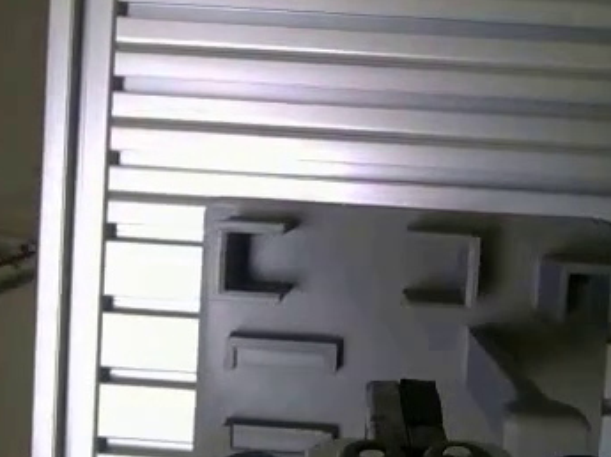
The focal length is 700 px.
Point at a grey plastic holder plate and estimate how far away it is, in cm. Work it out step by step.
Pixel: (326, 298)
Edge pixels: (202, 331), (604, 346)
Apparent span = √((604 - 202)² + (346 - 331)²) = 402 px
Physical span ≈ 21.3 cm
Distance = focal length · physical span / apparent span = 700 · 21.3 / 402 = 37.1 cm
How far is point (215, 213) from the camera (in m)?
0.371
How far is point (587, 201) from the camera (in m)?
0.371
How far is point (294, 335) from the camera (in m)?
0.369
